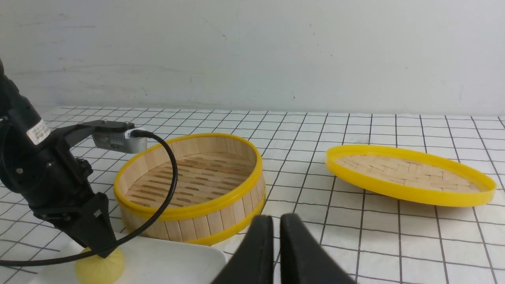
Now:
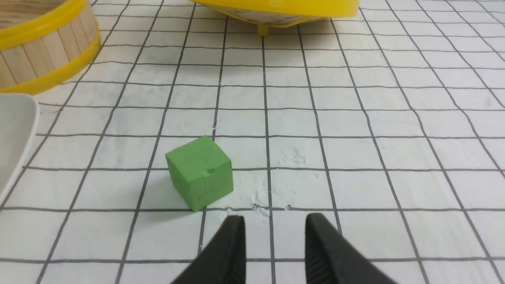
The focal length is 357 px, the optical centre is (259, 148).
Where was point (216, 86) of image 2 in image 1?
[356, 251]
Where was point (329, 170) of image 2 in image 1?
out of view
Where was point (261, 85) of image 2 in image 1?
[397, 254]
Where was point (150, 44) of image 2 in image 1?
[302, 201]
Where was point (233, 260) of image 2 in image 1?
on the gripper
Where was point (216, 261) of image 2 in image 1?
on the gripper
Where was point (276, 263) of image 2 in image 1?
out of view
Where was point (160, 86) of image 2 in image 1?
hidden
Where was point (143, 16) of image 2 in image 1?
[297, 172]
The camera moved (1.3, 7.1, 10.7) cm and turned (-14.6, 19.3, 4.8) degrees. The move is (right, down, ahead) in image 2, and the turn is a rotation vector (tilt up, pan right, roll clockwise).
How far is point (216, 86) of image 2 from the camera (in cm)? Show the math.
Same point in image 1: (356, 251)
Lens distortion: small
Corrected for the turn = (356, 251) rotated by (14.6, -19.3, -4.8) degrees = (236, 152)
Shift in y = 152 - 86 = 66 px
Pixels from centre = 152 - 148 = 4 px
Depth = (focal length * move down - pixels from centre * move ahead) / shift = (357 * 7.1 - 4 * 10.7) / 66 = (2534.7 - 42.8) / 66 = 2491.9 / 66 = 37.8 cm
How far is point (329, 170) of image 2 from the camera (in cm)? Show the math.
Same point in image 1: out of view, so can't triangulate
Estimated depth ~ 30.0 cm
